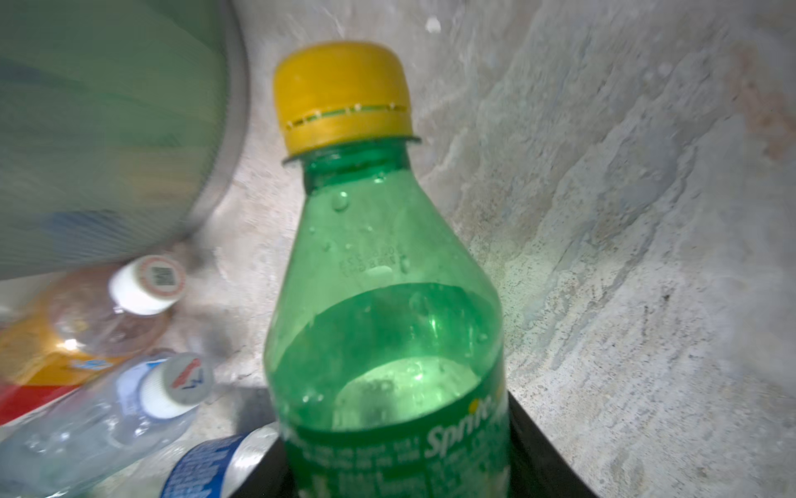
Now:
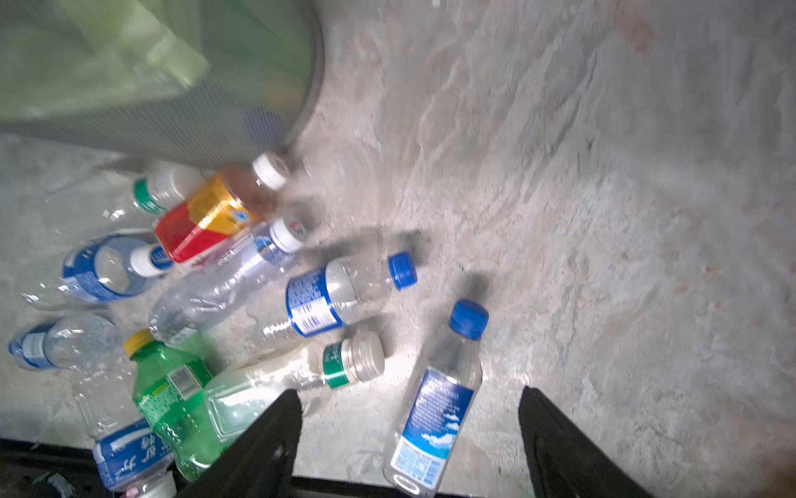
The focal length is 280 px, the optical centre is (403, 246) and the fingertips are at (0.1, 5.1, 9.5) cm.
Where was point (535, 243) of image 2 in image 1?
[563, 431]
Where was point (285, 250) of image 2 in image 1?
[159, 416]
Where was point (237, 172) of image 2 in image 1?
[79, 298]
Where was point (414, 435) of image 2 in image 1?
out of view
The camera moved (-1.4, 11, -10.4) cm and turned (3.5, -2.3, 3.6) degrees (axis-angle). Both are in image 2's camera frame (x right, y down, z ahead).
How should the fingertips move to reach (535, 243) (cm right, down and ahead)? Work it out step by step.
Same point in image 1: (563, 431)
Lens distortion: small
Without the rotation = (563, 431) rotated by (-3.5, 2.3, -3.6) degrees = (599, 450)
Parallax in y = 450 - 243 = 207 px
Pixels from centre = 450 - 246 = 204 px
Depth = (focal length * move down - pixels from centre * move ahead) / parallax = (280 * 11 - 204 * (-10.4)) / 207 = (3080 - (-2121.6)) / 207 = 5201.6 / 207 = 25.1 cm
Right of the camera = (x - centre x) * depth / focal length = (535 - 403) * 25.1 / 280 = 11.8 cm
Down from the camera = (y - centre y) * depth / focal length = (243 - 246) * 25.1 / 280 = -0.3 cm
From the fingertips = (right, down, depth) - fingertips = (11.8, -0.3, 25.1) - (0.1, 5.1, 9.5) = (11.7, -5.4, 15.6) cm
Between the fingers? no
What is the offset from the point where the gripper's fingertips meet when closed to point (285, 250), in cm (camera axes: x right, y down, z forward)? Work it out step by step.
Same point in image 1: (159, 416)
Lens distortion: small
Without the rotation = (159, 416) rotated by (-3.5, 2.3, -3.6) degrees = (180, 449)
Parallax in y = 449 - 250 = 199 px
Pixels from centre = 449 - 246 = 203 px
Depth = (focal length * move down - pixels from centre * move ahead) / parallax = (280 * 11 - 203 * (-10.4)) / 199 = (3080 - (-2111.2)) / 199 = 5191.2 / 199 = 26.1 cm
Right of the camera = (x - centre x) * depth / focal length = (285 - 403) * 26.1 / 280 = -11.0 cm
Down from the camera = (y - centre y) * depth / focal length = (250 - 246) * 26.1 / 280 = 0.4 cm
From the fingertips = (right, down, depth) - fingertips = (-11.0, 0.4, 26.1) - (0.1, 5.1, 9.5) = (-11.1, -4.7, 16.6) cm
Between the fingers? no
